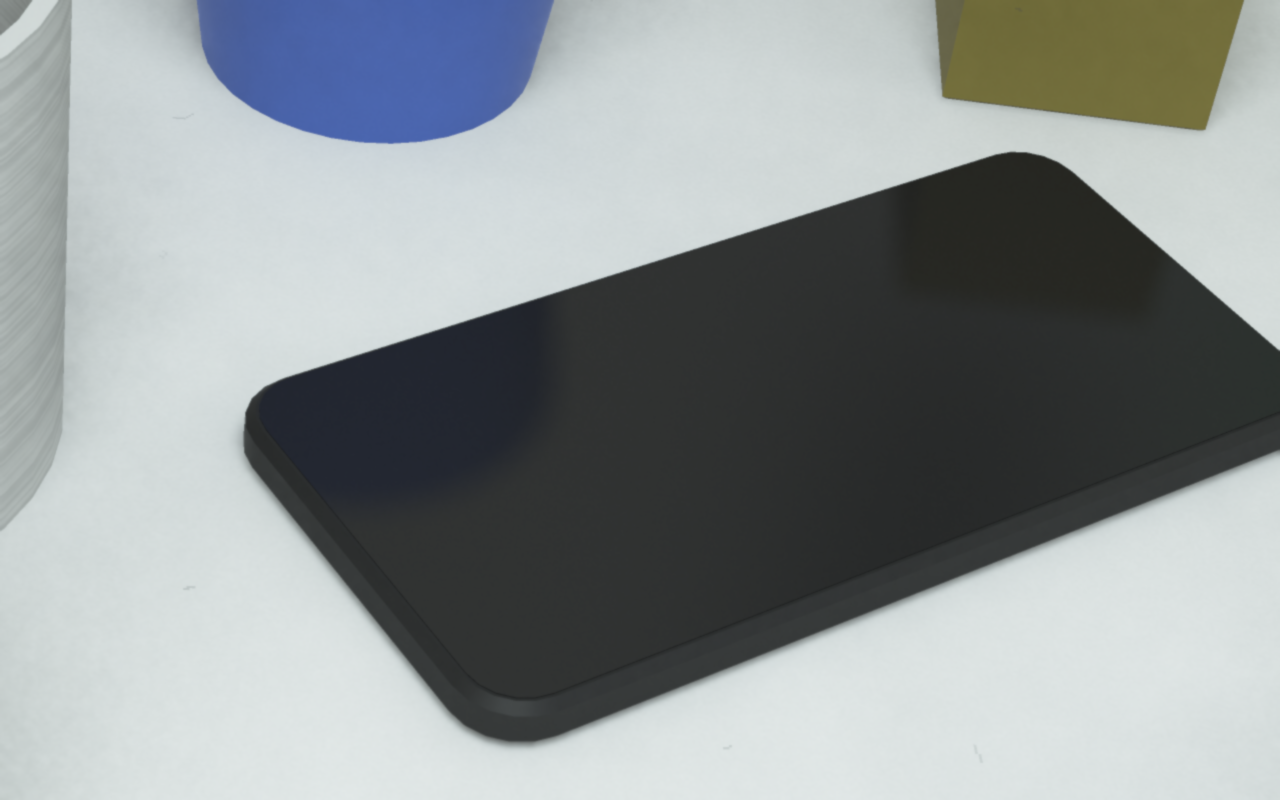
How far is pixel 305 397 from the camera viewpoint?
1.589 feet

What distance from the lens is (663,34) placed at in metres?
0.586

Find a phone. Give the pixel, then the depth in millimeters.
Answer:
(759, 438), 491 millimeters

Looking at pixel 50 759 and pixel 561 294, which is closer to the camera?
pixel 50 759

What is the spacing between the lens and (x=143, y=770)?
1.425 feet

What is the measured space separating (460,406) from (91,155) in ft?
0.297

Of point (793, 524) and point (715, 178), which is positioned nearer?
point (793, 524)

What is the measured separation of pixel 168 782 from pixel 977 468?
135 mm

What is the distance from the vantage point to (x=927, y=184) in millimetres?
547

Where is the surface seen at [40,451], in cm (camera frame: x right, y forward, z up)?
(-8.7, 47.0, -0.7)

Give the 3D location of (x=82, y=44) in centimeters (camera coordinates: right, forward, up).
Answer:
(-9.6, 56.0, 6.1)

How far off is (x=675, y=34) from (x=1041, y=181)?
3.02 inches

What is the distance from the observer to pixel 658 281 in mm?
517

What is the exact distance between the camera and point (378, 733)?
0.445 m

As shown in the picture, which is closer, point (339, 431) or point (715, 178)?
point (339, 431)

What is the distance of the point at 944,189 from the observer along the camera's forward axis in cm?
54.7

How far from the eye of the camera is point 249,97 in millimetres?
551
